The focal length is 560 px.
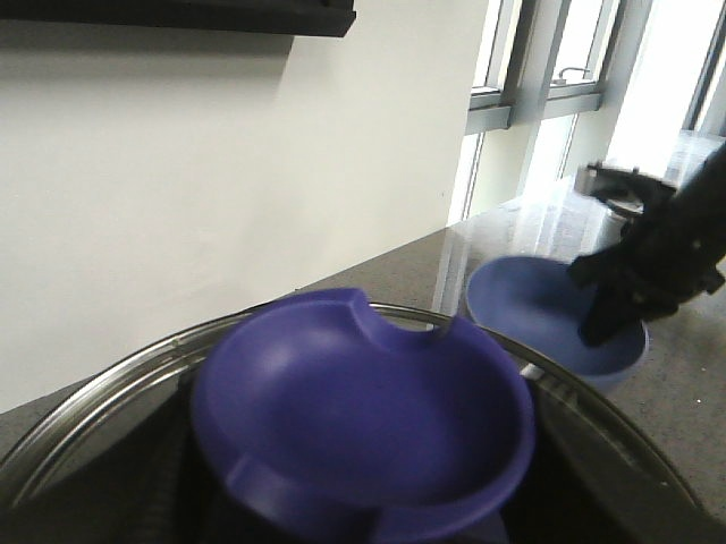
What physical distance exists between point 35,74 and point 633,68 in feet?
7.080

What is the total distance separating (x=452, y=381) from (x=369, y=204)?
2.026 feet

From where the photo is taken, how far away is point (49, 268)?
42.7 cm

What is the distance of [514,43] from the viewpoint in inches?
59.64

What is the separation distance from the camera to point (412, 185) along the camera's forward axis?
78.4cm

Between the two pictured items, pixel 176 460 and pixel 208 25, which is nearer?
pixel 176 460

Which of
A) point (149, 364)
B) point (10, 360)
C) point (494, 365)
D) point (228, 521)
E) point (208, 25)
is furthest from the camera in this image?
point (10, 360)

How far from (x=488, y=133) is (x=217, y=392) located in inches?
63.54

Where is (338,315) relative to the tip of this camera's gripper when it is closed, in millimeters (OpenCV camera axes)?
(-5, -19, 1)

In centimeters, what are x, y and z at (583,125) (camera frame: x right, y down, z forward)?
(85.6, -48.2, 219.0)

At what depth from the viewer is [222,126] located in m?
0.500

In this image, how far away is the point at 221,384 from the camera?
9.9cm

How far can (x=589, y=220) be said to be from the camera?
1014 millimetres

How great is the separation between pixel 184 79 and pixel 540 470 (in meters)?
0.433

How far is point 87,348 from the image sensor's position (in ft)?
1.571

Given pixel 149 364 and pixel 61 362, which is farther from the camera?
pixel 61 362

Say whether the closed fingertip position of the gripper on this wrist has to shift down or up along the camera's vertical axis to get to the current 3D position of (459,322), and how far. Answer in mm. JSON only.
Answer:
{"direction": "up", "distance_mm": 18}

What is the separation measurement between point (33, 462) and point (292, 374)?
0.250 feet

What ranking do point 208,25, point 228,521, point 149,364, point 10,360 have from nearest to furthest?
1. point 228,521
2. point 149,364
3. point 208,25
4. point 10,360

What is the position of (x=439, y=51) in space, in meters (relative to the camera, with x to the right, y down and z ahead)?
(0.096, -0.250, 0.712)

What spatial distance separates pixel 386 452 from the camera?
9.9 centimetres

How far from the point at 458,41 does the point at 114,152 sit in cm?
48.1

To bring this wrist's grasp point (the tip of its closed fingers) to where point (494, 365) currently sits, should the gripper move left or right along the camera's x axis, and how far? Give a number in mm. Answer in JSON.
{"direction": "right", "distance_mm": 26}

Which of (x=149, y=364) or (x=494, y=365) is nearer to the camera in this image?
(x=494, y=365)

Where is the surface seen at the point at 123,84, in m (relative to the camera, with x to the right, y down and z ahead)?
(-0.178, -0.122, 0.418)

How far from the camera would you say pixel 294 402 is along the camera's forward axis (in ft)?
0.345

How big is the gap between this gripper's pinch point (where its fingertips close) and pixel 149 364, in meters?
0.078
